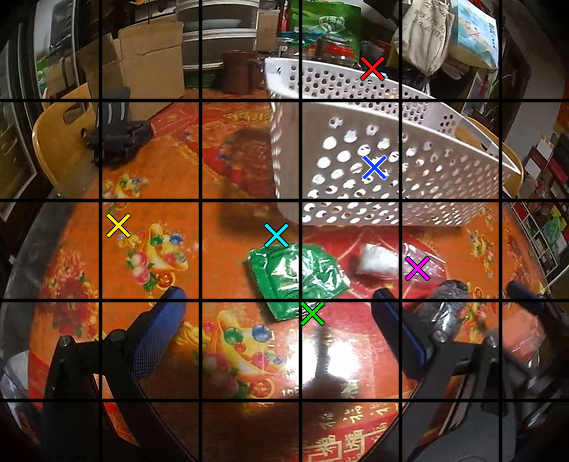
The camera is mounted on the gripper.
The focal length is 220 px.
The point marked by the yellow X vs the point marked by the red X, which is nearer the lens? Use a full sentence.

Between the point marked by the yellow X and the point marked by the red X, the one closer to the camera is the point marked by the yellow X.

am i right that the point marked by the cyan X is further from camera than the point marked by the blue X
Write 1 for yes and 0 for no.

1

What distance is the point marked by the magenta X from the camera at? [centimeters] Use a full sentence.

The distance between the lens and the point marked by the magenta X is 17.4 cm.

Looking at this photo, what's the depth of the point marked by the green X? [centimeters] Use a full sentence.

From where the picture was taken, the point marked by the green X is about 15.4 cm away.

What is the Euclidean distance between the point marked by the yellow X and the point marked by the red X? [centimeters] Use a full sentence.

The direct distance between the point marked by the yellow X and the point marked by the red X works out to 131.1 cm.

